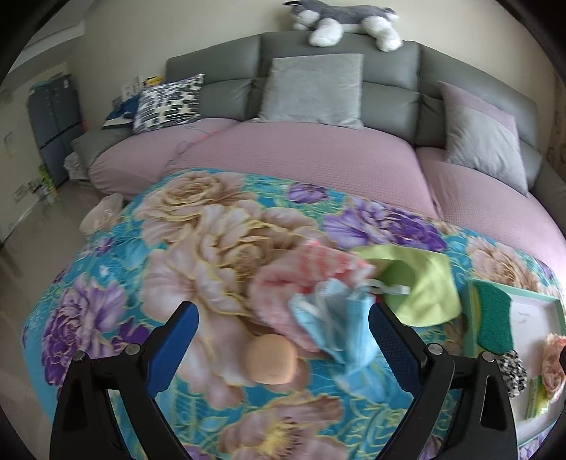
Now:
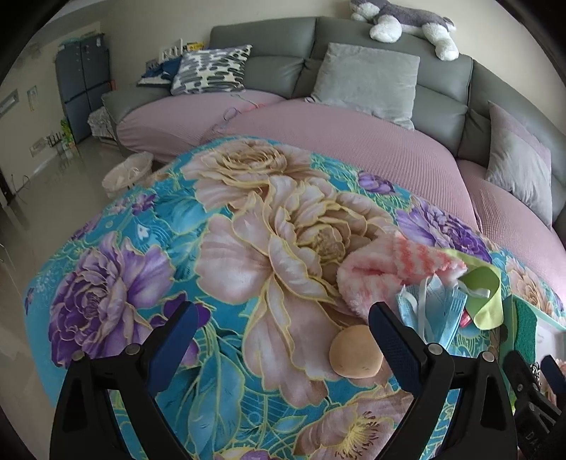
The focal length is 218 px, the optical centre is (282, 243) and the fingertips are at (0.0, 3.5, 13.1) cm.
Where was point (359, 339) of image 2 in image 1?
[264, 347]
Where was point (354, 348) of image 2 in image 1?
[259, 355]
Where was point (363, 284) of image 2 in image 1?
[265, 296]
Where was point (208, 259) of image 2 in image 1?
[149, 287]
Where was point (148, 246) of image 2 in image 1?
[108, 282]
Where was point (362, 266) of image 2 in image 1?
[270, 278]
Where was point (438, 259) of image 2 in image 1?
[335, 262]
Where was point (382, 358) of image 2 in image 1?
[294, 364]
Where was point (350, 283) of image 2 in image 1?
[256, 296]
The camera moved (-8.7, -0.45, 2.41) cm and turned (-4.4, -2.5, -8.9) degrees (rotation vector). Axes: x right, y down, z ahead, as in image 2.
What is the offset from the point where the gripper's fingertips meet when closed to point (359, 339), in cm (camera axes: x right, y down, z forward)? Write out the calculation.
Same point in image 1: (264, 347)
Lens distortion: too large to triangulate
Depth ≈ 16.7 cm
Right of the camera ≈ 6.7 cm
Down from the camera ≈ 8.3 cm
From the fingertips = (right, down, depth) - fingertips = (6.7, 8.3, 16.7) - (0.0, 3.5, 13.1) = (6.7, 4.8, 3.6) cm
Between the fingers? no
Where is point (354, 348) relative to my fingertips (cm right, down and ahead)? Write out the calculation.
Same point in image 1: (259, 355)
Lens distortion: too large to triangulate
Depth ≈ 16.2 cm
Right of the camera ≈ 6.2 cm
Down from the camera ≈ 8.9 cm
From the fingertips = (right, down, depth) - fingertips = (6.2, 8.9, 16.2) - (0.0, 3.5, 13.1) = (6.2, 5.4, 3.1) cm
Between the fingers? no
